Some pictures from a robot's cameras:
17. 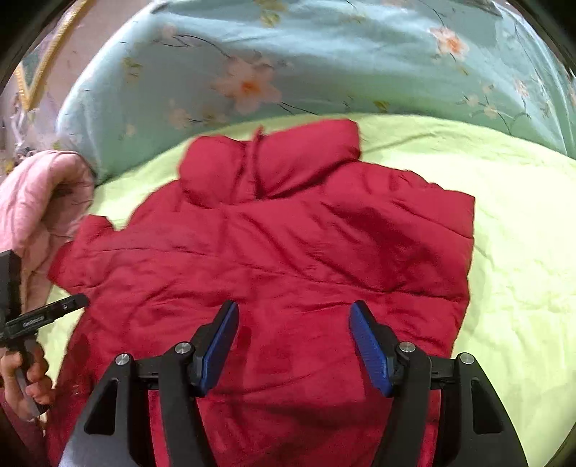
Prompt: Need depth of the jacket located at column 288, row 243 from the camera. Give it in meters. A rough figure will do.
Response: 0.17 m

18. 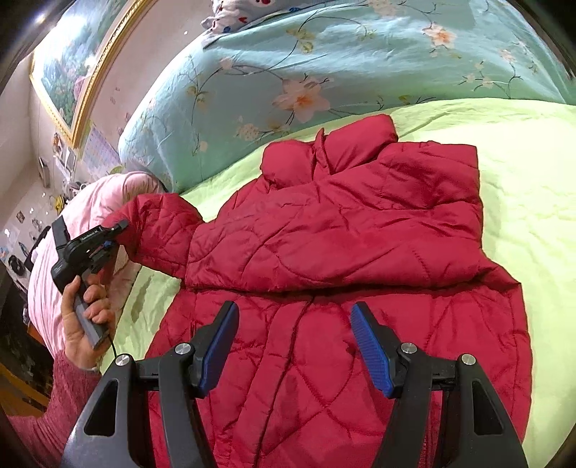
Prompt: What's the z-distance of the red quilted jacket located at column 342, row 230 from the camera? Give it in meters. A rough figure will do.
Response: 0.23 m

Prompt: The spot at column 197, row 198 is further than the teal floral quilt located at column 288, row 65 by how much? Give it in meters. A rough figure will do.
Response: 0.28 m

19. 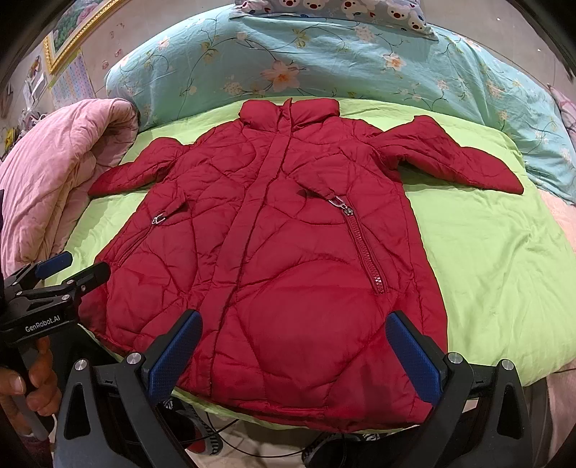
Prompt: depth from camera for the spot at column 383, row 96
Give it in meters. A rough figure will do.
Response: 0.50 m

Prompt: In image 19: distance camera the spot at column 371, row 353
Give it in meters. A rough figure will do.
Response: 0.16 m

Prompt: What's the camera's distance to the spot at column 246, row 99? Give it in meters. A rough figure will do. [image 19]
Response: 0.56 m

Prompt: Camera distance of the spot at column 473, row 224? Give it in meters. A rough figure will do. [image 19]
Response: 0.27 m

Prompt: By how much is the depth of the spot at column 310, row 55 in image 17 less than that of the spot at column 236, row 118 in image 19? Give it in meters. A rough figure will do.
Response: 0.35 m

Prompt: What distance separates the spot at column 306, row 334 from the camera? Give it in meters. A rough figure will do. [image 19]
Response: 0.18 m

